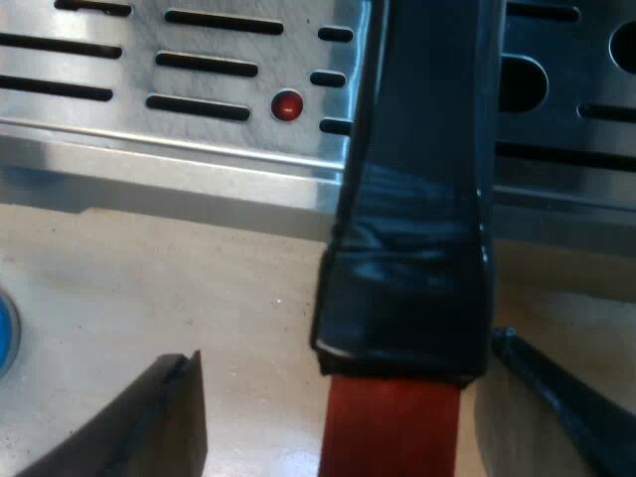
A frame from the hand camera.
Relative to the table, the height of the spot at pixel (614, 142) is two inches.
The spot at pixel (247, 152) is two inches above the table.
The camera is ten inches above the table.
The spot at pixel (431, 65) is six inches above the table.
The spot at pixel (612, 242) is two inches above the table.
